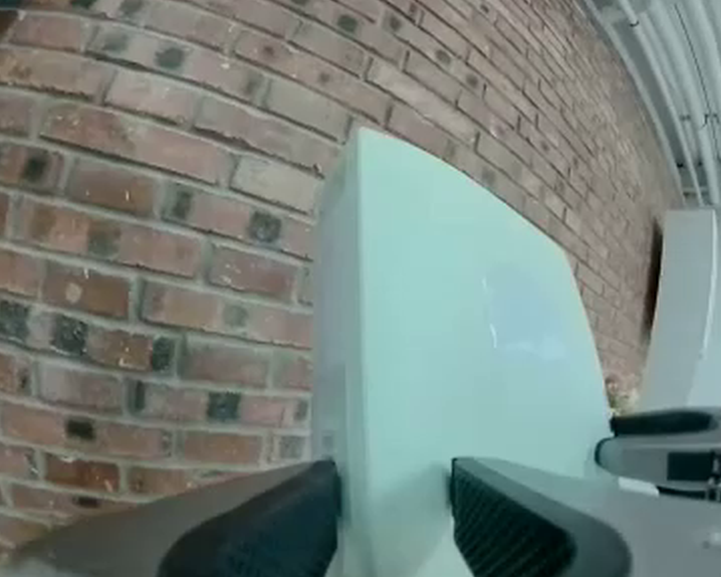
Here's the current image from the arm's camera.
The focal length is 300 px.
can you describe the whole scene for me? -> a gripper with dark, ridged pads is around the edge of a smooth, pale white-green slab-like object. behind it is a weathered reddish brick wall with grey mortar and some dark patches. on the right there's another white object, part of a grey and black device, and some pale pipe-like lines near the top corner.
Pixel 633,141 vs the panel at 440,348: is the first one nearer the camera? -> Nope.
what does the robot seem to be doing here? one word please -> gripping
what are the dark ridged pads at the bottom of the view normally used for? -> they're used to grip objects without letting them slip.
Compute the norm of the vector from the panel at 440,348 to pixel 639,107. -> 1895 mm.
